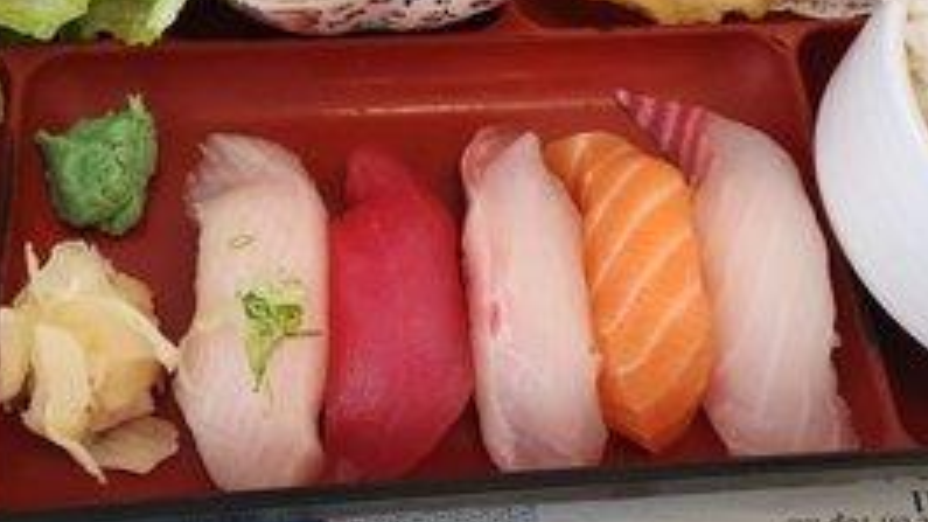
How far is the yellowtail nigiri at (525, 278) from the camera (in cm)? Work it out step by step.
Edge pixels: (501, 129), (548, 469)
Actual span ≈ 7.5 cm
Span in the image = √((548 - 501)² + (469 - 129)²) = 343 px
Focal length ≈ 1480 px
Distance = focal length · actual span / span in the image = 1480 · 7.5 / 343 = 32.4 cm
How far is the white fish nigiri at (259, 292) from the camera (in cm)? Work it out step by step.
Edge pixels: (261, 138), (244, 492)
Actual span ≈ 7.6 cm
Span in the image = √((261 - 244)² + (492 - 138)²) = 354 px
Distance = focal length · actual span / span in the image = 1480 · 7.6 / 354 = 31.8 cm
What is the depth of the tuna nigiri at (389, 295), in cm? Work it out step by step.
Edge pixels: (381, 150), (368, 481)
Actual span ≈ 7.2 cm
Span in the image = √((381 - 368)² + (481 - 150)²) = 331 px
Distance = focal length · actual span / span in the image = 1480 · 7.2 / 331 = 32.2 cm
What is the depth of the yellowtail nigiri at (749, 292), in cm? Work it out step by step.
Edge pixels: (701, 106), (799, 455)
Actual span ≈ 8.1 cm
Span in the image = √((799 - 701)² + (455 - 106)²) = 362 px
Distance = focal length · actual span / span in the image = 1480 · 8.1 / 362 = 33.1 cm
